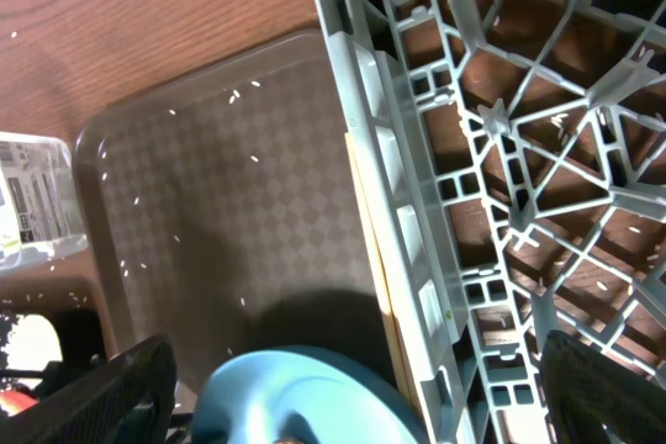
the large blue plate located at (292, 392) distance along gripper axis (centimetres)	16
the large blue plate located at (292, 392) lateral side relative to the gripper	left
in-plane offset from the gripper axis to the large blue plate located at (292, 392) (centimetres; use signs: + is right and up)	[-6, -18]
